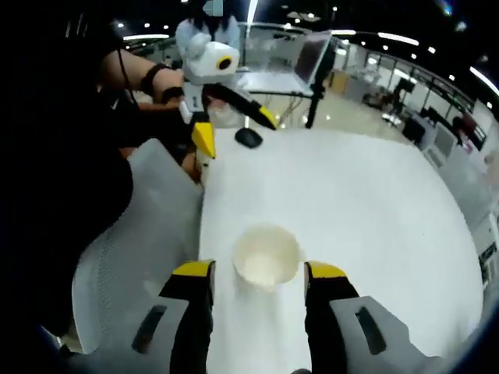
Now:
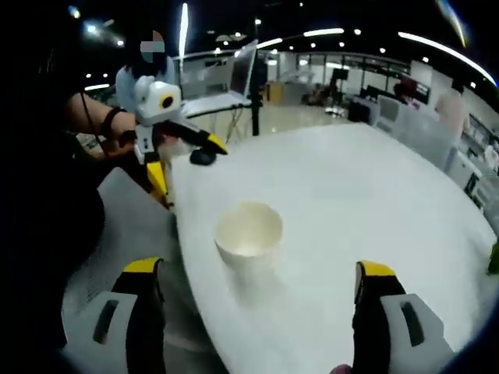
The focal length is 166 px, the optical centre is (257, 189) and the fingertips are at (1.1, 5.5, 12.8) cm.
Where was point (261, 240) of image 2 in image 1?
[275, 273]
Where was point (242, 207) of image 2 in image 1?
[266, 232]
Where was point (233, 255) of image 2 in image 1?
[246, 281]
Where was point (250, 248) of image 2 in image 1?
[263, 278]
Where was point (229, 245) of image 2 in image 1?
[245, 268]
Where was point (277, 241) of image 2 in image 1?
[289, 278]
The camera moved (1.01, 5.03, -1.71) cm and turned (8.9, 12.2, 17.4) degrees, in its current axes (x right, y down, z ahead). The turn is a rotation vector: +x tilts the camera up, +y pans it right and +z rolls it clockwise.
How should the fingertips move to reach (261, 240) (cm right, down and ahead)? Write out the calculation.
In image 1: (275, 273)
Lens distortion: too large to triangulate
Depth ~ 16.6 cm
Right of the camera ~ 0.3 cm
Down from the camera ~ 5.3 cm
Offset = (right, down, depth) - fingertips = (0.3, 5.3, 16.6) - (1.1, 5.5, 12.8) = (-0.8, -0.2, 3.8) cm
Between the fingers? no
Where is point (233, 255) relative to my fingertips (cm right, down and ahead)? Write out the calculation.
In image 1: (246, 281)
Lens distortion: too large to triangulate
Depth ~ 14.3 cm
Right of the camera ~ -2.3 cm
Down from the camera ~ 6.1 cm
Offset = (right, down, depth) - fingertips = (-2.3, 6.1, 14.3) - (1.1, 5.5, 12.8) = (-3.4, 0.6, 1.5) cm
Between the fingers? no
